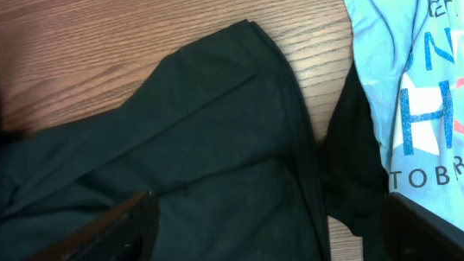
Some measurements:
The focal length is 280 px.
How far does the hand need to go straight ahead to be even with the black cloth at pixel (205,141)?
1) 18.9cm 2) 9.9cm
1) 18.9cm
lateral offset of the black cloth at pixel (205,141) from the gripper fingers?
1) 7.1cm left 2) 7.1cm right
1) 7.1cm left
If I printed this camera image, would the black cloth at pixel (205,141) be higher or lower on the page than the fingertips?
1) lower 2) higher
2) higher
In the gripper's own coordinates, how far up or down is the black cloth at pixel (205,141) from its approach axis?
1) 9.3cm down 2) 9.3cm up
1) 9.3cm down
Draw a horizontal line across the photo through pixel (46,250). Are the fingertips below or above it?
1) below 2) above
2) above
